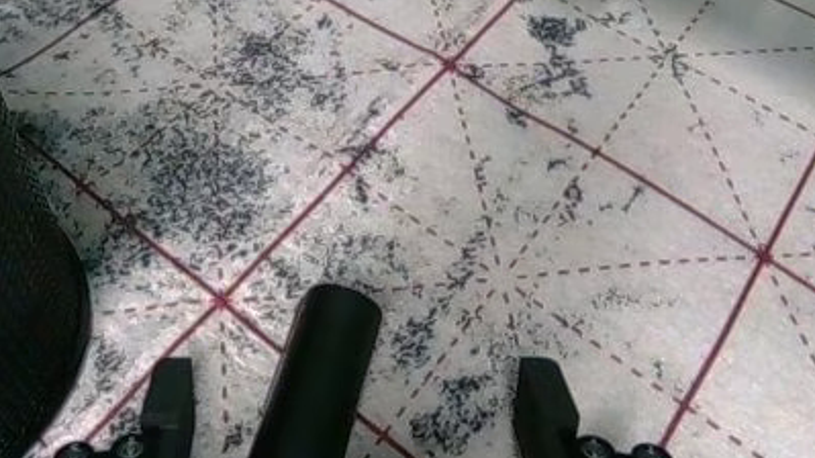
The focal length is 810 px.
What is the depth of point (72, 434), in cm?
17.6
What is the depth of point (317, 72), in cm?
24.1
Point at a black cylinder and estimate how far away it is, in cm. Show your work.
Pixel: (297, 454)
Endpoints: (276, 379), (356, 405)
Apparent size = sqrt((356 - 276)**2 + (405 - 379)**2) = 84 px
True size ~ 1.8 cm
Depth = focal length * true size / apparent size = 810 * 1.8 / 84 = 17.4 cm
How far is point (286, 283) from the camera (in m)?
0.20
